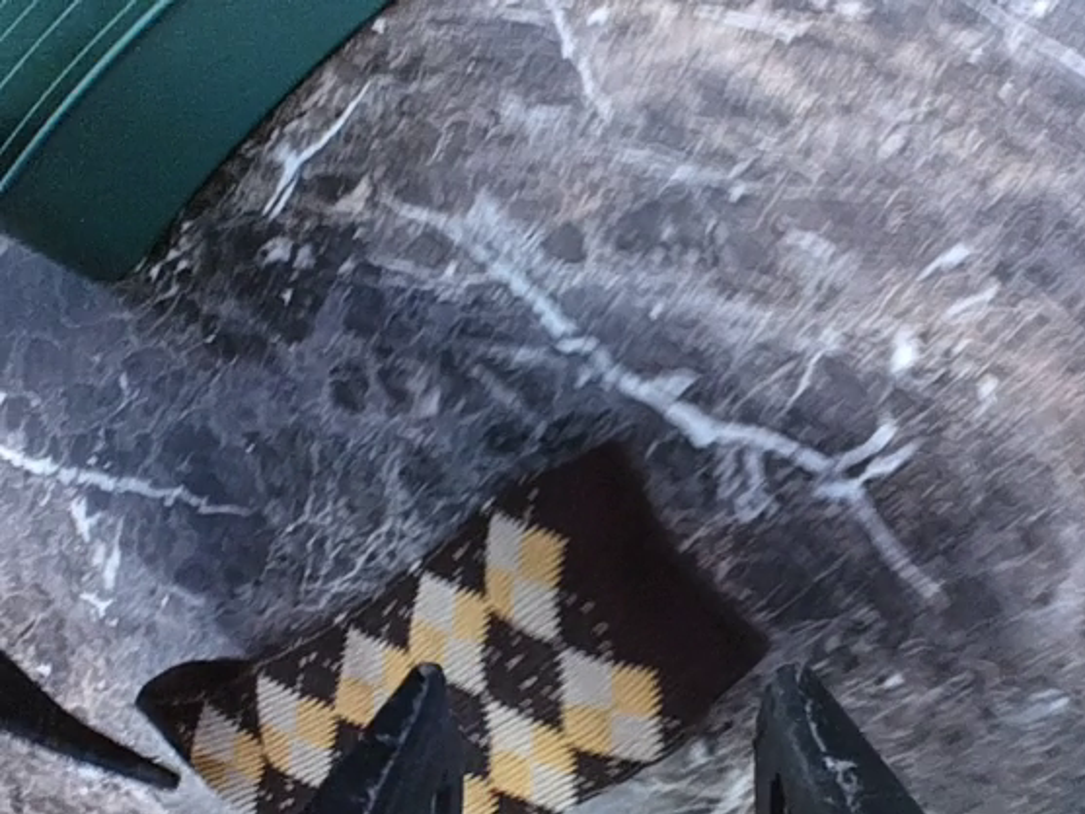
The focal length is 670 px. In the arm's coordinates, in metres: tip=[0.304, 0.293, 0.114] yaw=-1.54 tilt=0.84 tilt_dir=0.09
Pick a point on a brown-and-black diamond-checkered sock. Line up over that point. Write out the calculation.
Brown-and-black diamond-checkered sock: pixel (581, 643)
Where the gripper would land: (633, 668)
Offset right in the picture ≈ -0.013 m
Offset up in the picture ≈ 0.006 m
Picture right, in the arm's axes = (cos(yaw), sin(yaw)) = (cos(-1.54), sin(-1.54)) = (0.031, -1.000)
Picture up, in the arm's axes = (-sin(yaw), cos(yaw)) = (1.000, 0.031)
Move = offset right × picture right + offset up × picture up = -0.013 × (0.031, -1.000) + 0.006 × (1.000, 0.031) = (0.006, 0.013) m
Goal = tip + move = (0.304, 0.293) + (0.006, 0.013) = (0.310, 0.306) m
Distance to move = √(0.006² + 0.013²) = 0.014 m
Lined up before the move (within 0.02 m)? 0.014 < 0.02, so yes
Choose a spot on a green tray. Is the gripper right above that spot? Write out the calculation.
Green tray: pixel (127, 96)
Where the gripper would land: (633, 668)
Offset right in the picture ≈ -0.172 m
Offset up in the picture ≈ 0.174 m
Picture right, in the arm's axes = (cos(yaw), sin(yaw)) = (cos(-1.54), sin(-1.54)) = (0.031, -1.000)
Picture up, in the arm's axes = (-sin(yaw), cos(yaw)) = (1.000, 0.031)
Move = offset right × picture right + offset up × picture up = -0.172 × (0.031, -1.000) + 0.174 × (1.000, 0.031) = (0.169, 0.177) m
Goal = tip + move = (0.304, 0.293) + (0.169, 0.177) = (0.473, 0.470) m
Distance to move = √(0.169² + 0.177²) = 0.245 m
Lined up (within 0.02 m)? 0.245 ≥ 0.02, so no
